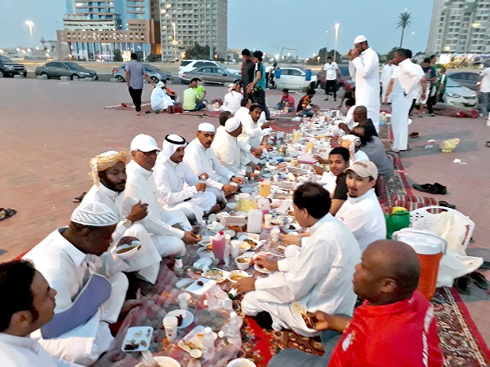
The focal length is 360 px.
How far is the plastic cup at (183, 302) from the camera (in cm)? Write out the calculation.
Edges: (184, 292), (184, 309)
Physical size: about 13.8 cm
Apparent size = 309 - 292 = 17 px
Depth = focal length * physical size / apparent size = 360 * 13.8 / 17 = 292.2 cm
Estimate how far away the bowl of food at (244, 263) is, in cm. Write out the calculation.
Edges: (234, 260), (251, 260)
Physical size: about 16.3 cm
Apparent size = 251 - 234 = 17 px
Depth = focal length * physical size / apparent size = 360 * 16.3 / 17 = 345.2 cm
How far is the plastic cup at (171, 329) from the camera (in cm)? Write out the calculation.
Edges: (170, 315), (169, 340)
Physical size: about 18.2 cm
Apparent size = sqrt((170 - 169)^2 + (340 - 315)^2) = 25 px
Depth = focal length * physical size / apparent size = 360 * 18.2 / 25 = 262.1 cm
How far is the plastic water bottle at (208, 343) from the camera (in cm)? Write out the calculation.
Edges: (210, 328), (207, 360)
Physical size: about 21.6 cm
Apparent size = sqrt((210 - 207)^2 + (360 - 328)^2) = 32 px
Depth = focal length * physical size / apparent size = 360 * 21.6 / 32 = 243.0 cm
